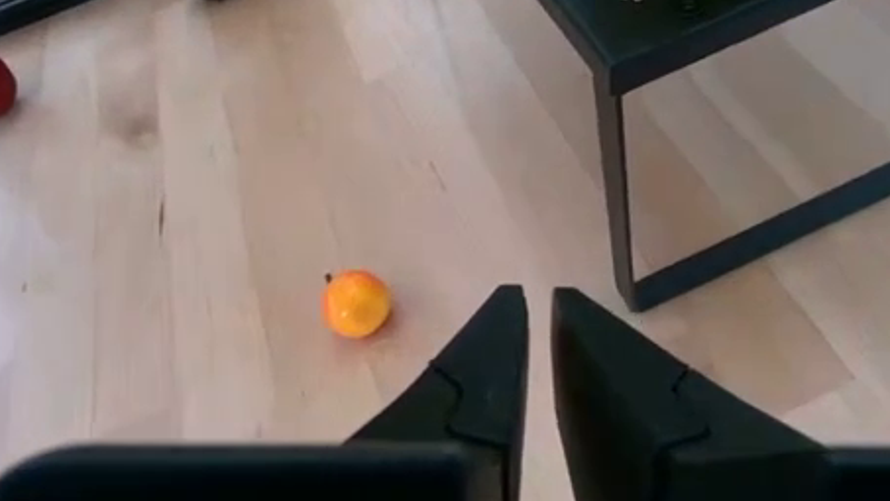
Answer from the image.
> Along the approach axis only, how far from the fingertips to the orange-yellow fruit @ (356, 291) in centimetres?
16.9 cm
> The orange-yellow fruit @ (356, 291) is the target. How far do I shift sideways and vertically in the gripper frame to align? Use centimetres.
6.9 cm left, 8.5 cm down
